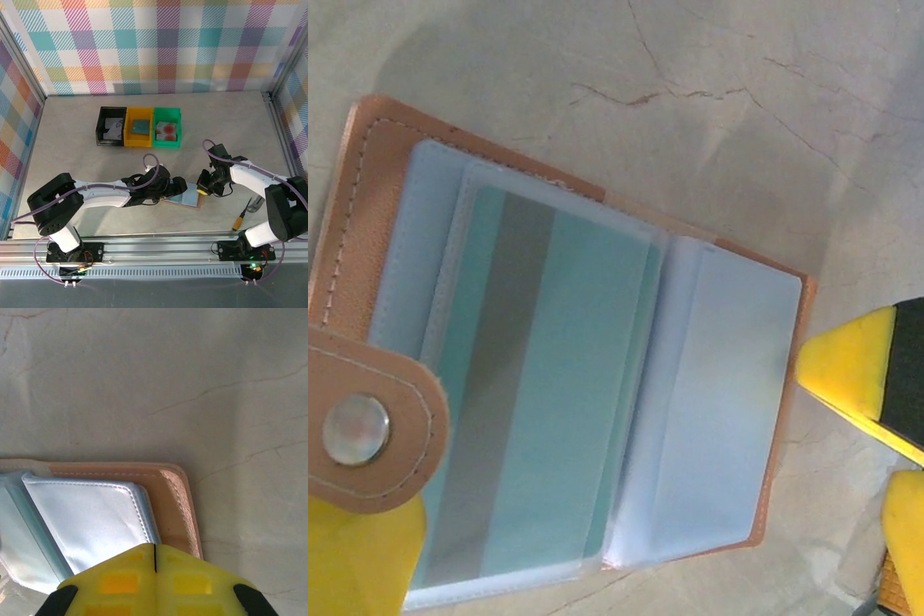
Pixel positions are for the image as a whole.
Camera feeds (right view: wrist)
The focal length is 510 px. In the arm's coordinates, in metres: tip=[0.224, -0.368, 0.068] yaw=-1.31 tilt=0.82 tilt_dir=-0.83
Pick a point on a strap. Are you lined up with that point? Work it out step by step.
Strap: at (347, 411)
Spot straight below the gripper: (544, 447)
Error right in the picture ≈ -0.046 m
Error up in the picture ≈ 0.025 m
Picture right, in the arm's axes = (cos(yaw), sin(yaw)) = (cos(-1.31), sin(-1.31)) = (0.258, -0.966)
Picture up, in the arm's axes = (-sin(yaw), cos(yaw)) = (0.966, 0.258)
Move = error right × picture right + error up × picture up = -0.046 × (0.258, -0.966) + 0.025 × (0.966, 0.258) = (0.012, 0.051) m
Goal = tip + move = (0.224, -0.368) + (0.012, 0.051) = (0.236, -0.317) m
Length of the move = √(0.012² + 0.051²) = 0.052 m
Lined up (within 0.02 m)? 0.052 ≥ 0.02, so no
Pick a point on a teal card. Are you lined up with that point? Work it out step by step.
Teal card: at (547, 386)
Spot straight below the gripper: (544, 447)
Error right in the picture ≈ 0.001 m
Error up in the picture ≈ 0.015 m
Picture right, in the arm's axes = (cos(yaw), sin(yaw)) = (cos(-1.31), sin(-1.31)) = (0.258, -0.966)
Picture up, in the arm's axes = (-sin(yaw), cos(yaw)) = (0.966, 0.258)
Move = error right × picture right + error up × picture up = 0.001 × (0.258, -0.966) + 0.015 × (0.966, 0.258) = (0.015, 0.003) m
Goal = tip + move = (0.224, -0.368) + (0.015, 0.003) = (0.239, -0.365) m
Length of the move = √(0.015² + 0.003²) = 0.015 m
Lined up (within 0.02 m)? 0.015 < 0.02, so yes
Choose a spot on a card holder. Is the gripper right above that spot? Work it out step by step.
Card holder: at (372, 193)
Spot straight below the gripper: (544, 447)
Error right in the picture ≈ -0.032 m
Error up in the picture ≈ 0.057 m
Picture right, in the arm's axes = (cos(yaw), sin(yaw)) = (cos(-1.31), sin(-1.31)) = (0.258, -0.966)
Picture up, in the arm's axes = (-sin(yaw), cos(yaw)) = (0.966, 0.258)
Move = error right × picture right + error up × picture up = -0.032 × (0.258, -0.966) + 0.057 × (0.966, 0.258) = (0.047, 0.046) m
Goal = tip + move = (0.224, -0.368) + (0.047, 0.046) = (0.271, -0.322) m
Length of the move = √(0.047² + 0.046²) = 0.066 m
Lined up (within 0.02 m)? 0.066 ≥ 0.02, so no
